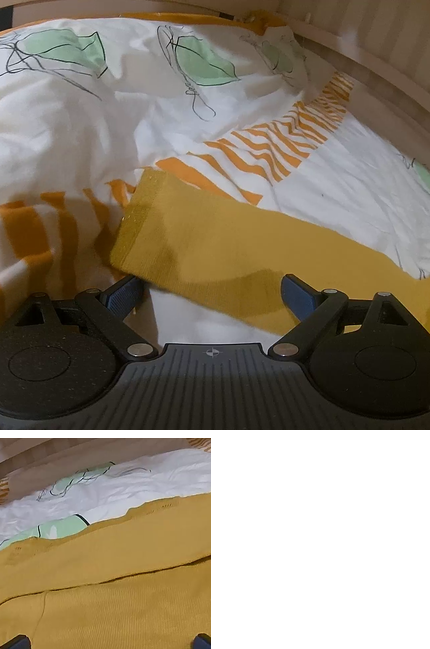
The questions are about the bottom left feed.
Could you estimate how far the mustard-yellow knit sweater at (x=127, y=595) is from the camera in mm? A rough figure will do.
Approx. 189 mm
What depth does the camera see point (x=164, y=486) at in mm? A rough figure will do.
Approx. 404 mm
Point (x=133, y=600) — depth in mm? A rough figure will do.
Approx. 181 mm
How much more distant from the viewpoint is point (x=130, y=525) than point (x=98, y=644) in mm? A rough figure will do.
Approx. 151 mm
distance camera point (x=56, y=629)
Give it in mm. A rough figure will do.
Approx. 183 mm
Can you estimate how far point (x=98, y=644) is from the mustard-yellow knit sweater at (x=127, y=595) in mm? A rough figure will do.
Approx. 50 mm
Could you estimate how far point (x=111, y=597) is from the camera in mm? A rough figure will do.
Approx. 193 mm
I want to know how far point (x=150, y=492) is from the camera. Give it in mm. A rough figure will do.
Approx. 370 mm
